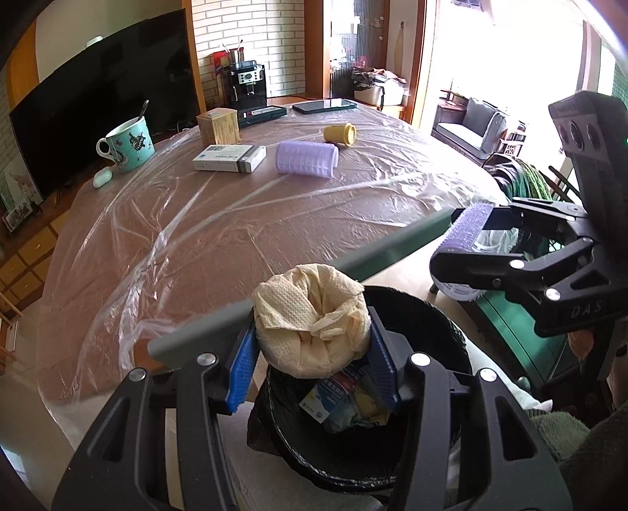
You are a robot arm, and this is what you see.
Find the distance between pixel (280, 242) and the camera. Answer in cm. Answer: Approximately 21.1 cm.
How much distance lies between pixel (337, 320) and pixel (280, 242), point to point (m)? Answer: Approximately 0.123 m.
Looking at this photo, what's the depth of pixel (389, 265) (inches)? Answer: Approximately 8.2 in.
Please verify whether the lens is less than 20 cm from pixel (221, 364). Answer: Yes.
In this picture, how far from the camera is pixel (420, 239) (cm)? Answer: Approximately 21.0 cm.
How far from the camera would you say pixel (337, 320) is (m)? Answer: Approximately 0.101 m.
